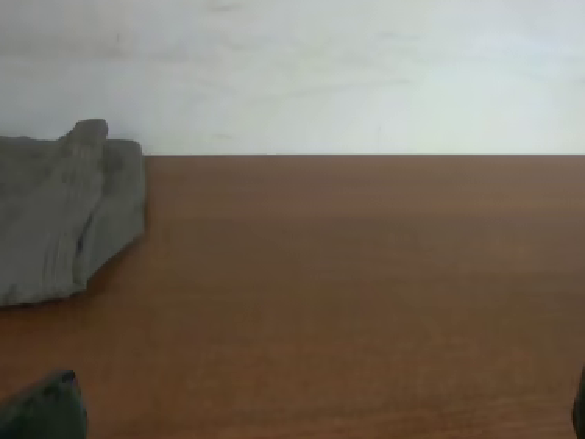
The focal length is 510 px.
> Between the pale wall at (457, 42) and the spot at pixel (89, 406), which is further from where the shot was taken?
The pale wall at (457, 42)
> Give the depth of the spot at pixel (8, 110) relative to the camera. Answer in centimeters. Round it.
59 centimeters
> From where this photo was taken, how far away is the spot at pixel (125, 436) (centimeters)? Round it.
29 centimeters
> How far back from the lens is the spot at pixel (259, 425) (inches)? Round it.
12 inches
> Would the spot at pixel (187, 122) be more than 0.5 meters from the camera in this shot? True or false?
True
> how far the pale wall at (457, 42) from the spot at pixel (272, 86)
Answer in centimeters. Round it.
22 centimeters
